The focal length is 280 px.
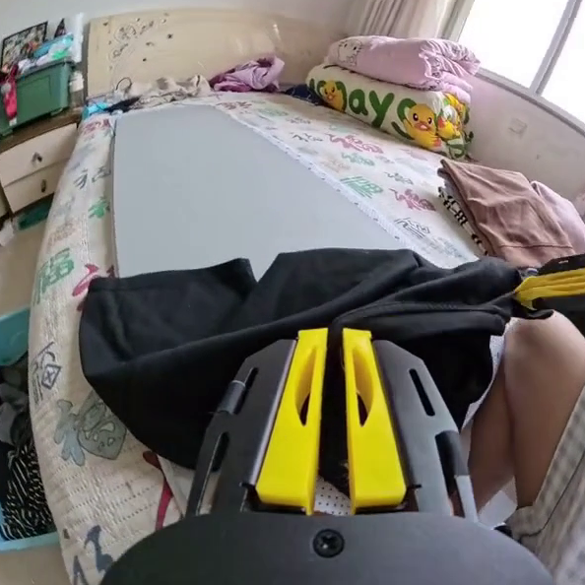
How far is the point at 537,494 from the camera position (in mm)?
202

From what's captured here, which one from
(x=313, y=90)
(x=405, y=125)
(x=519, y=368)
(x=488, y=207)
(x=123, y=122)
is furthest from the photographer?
(x=313, y=90)

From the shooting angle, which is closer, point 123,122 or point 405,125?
point 123,122

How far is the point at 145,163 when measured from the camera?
2.041 feet

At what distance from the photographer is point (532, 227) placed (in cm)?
54.2

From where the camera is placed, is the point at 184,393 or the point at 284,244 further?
the point at 284,244

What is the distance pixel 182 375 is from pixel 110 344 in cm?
13.8

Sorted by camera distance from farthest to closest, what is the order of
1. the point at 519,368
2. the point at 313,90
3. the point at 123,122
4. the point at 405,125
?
the point at 313,90 > the point at 405,125 > the point at 123,122 > the point at 519,368

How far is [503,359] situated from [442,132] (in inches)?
53.03

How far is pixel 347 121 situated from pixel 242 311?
4.777 feet

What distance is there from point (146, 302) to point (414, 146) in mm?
1481

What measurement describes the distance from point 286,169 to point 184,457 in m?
0.637

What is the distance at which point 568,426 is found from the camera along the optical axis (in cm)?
21.2

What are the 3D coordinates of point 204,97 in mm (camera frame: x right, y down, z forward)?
(-550, -1148, 1397)

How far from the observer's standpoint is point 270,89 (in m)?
1.711

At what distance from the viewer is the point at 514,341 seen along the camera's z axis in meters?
0.355

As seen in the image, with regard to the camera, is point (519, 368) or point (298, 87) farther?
point (298, 87)

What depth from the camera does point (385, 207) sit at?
0.617m

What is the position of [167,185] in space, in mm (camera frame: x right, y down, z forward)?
(-264, -226, 539)

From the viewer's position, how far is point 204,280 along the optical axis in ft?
1.157

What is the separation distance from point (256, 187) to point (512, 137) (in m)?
1.711

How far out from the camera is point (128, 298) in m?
0.319

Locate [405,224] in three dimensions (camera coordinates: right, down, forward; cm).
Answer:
(24.6, -15.7, 57.5)
